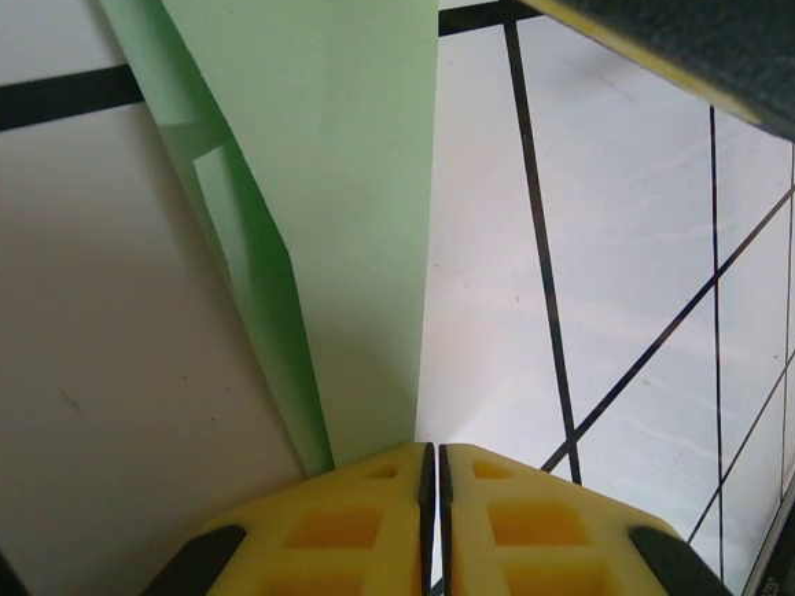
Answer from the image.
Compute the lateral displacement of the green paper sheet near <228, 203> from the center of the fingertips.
I'd say 26 mm left.
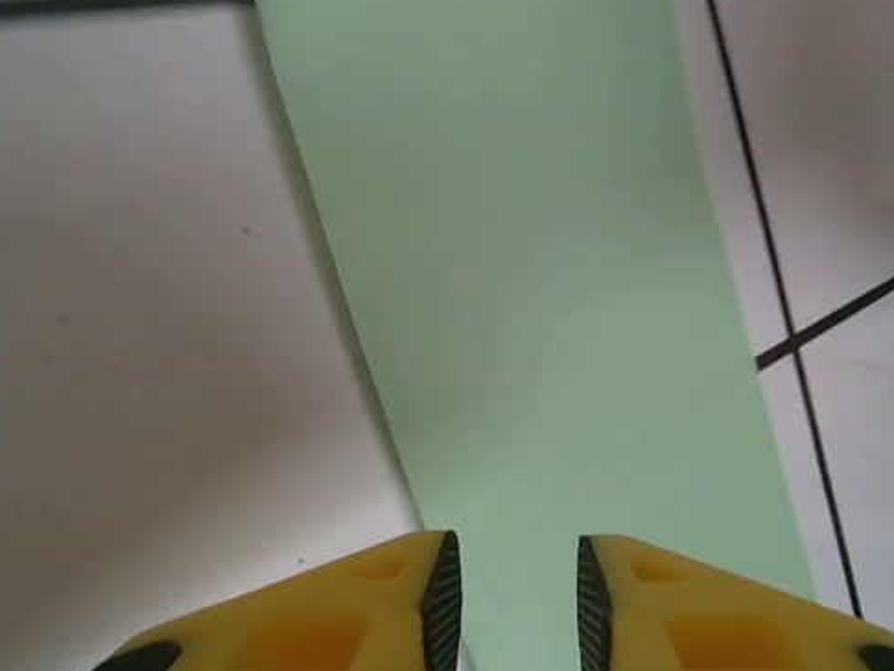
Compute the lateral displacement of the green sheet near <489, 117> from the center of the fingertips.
I'd say 6 mm left.
